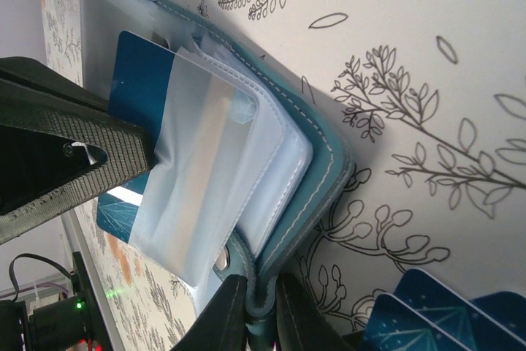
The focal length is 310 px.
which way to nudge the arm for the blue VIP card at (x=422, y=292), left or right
Hmm, right.
